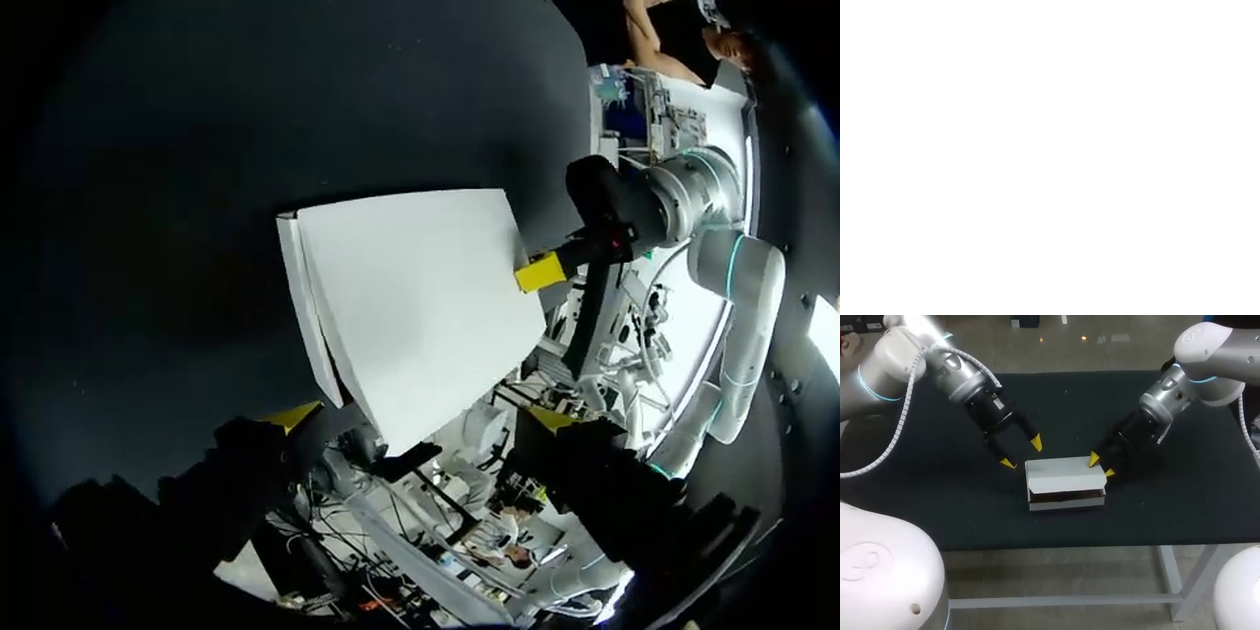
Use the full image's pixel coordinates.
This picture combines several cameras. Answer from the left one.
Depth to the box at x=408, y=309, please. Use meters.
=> approximately 0.156 m
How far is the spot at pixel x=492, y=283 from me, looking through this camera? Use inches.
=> approximately 8.0 in
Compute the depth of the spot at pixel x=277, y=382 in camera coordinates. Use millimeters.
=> approximately 195 mm
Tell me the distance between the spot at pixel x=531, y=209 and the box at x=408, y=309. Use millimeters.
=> approximately 301 mm
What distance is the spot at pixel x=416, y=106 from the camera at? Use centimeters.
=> approximately 19.0 cm
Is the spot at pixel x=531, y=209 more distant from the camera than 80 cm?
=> no
